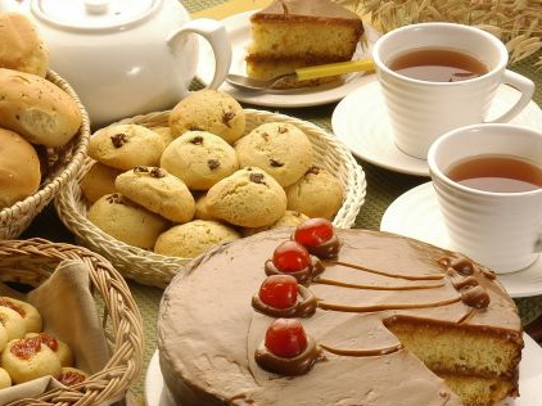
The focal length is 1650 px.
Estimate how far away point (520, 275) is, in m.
1.158
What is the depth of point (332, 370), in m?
1.008
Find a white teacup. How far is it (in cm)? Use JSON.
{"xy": [439, 97], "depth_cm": 126.1}
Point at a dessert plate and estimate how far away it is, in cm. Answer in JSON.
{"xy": [278, 99], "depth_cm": 138.4}
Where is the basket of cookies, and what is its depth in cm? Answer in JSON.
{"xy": [204, 183], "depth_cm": 121.8}
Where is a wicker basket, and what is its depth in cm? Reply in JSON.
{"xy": [166, 264], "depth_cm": 116.0}
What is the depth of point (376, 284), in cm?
107.5
